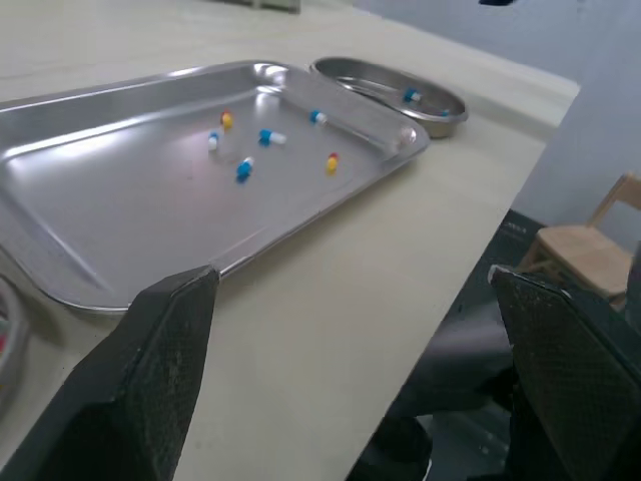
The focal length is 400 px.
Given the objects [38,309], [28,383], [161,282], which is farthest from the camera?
[38,309]

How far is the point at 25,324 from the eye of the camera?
0.157m

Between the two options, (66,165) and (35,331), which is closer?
(35,331)

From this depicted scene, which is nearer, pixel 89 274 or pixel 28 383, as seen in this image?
pixel 28 383

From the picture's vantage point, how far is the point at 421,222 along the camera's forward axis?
0.916ft

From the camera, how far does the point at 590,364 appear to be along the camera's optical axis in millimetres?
67

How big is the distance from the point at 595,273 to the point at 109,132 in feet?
3.502

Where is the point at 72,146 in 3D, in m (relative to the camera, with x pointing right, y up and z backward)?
(-0.181, 0.066, -0.272)

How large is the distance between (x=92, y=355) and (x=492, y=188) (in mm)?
335

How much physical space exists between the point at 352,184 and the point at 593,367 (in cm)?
21.0

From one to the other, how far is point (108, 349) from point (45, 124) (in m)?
0.281

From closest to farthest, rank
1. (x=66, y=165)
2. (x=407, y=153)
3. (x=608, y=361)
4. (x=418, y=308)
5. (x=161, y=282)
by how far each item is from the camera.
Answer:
(x=608, y=361)
(x=161, y=282)
(x=418, y=308)
(x=66, y=165)
(x=407, y=153)

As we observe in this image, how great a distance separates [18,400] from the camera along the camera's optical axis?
0.136m

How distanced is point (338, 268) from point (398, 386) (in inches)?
2.96

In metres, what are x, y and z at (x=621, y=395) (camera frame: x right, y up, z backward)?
(0.046, -0.024, -0.061)

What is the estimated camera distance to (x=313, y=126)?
36.5 cm

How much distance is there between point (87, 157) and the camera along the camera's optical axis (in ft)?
0.868

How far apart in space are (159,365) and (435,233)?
0.765 feet

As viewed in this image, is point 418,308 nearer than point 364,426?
No

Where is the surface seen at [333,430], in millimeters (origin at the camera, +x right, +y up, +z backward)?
(2, -78, -159)

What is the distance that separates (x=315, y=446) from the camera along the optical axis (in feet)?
0.501

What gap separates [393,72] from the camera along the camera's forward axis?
46.3cm

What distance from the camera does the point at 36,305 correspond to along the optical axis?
166 millimetres
